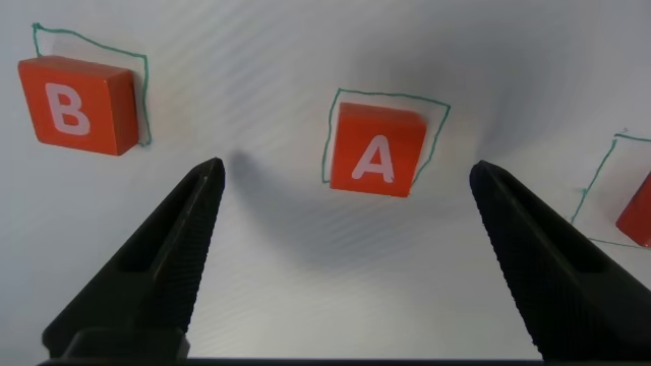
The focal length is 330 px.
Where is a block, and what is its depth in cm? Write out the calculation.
Location: (77, 90)
Opposite edges: (70, 146), (85, 61)
Apparent size = √((85 - 70)² + (146 - 61)²) = 86 px
Physical size ≈ 3.1 cm
Distance = focal length × physical size / apparent size = 330 × 3.1 / 86 = 11.9 cm
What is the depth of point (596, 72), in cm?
11.2
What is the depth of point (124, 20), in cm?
11.1
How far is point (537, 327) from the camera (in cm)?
8.6
